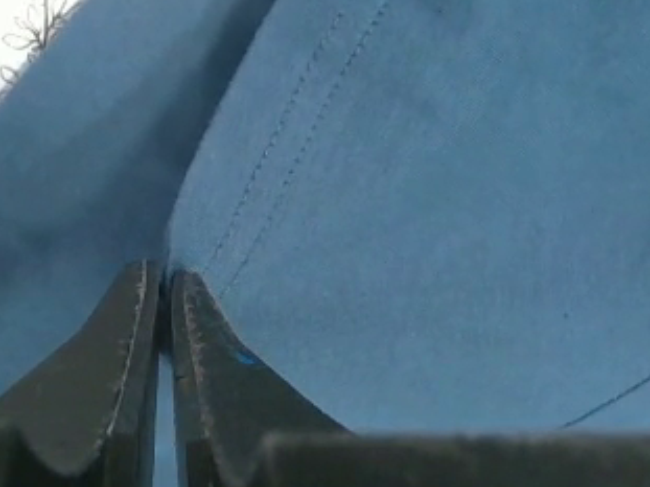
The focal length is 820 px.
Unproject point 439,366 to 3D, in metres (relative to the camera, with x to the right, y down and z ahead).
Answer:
(0.028, 0.030, 0.215)

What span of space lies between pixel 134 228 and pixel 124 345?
7.0 cm

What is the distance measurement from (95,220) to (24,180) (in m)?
0.02

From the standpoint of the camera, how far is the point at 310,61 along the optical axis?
0.565 feet

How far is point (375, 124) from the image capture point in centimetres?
18.4

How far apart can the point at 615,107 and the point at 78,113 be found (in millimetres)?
133

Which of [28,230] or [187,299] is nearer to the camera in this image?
[187,299]

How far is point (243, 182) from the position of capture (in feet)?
0.56

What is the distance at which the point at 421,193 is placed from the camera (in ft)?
0.64

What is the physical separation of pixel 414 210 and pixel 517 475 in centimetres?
16.3

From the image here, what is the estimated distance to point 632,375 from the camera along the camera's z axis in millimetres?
240

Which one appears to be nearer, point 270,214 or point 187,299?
point 187,299

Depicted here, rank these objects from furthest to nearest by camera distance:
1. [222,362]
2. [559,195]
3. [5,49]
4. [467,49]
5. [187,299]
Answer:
[559,195] → [467,49] → [5,49] → [187,299] → [222,362]

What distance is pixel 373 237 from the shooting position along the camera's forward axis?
0.637ft

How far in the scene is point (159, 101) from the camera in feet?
0.53

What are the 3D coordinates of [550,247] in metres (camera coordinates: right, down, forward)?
(0.055, 0.001, 0.219)

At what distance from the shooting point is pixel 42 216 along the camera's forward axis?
162mm

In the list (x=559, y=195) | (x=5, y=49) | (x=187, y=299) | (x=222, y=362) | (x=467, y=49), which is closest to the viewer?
(x=222, y=362)

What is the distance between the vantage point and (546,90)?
20.4cm

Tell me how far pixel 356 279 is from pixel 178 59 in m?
0.07

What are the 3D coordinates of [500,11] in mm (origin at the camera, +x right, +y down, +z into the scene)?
(39, -52, 190)

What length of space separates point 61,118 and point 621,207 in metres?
0.15

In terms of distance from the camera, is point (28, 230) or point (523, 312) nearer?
point (28, 230)
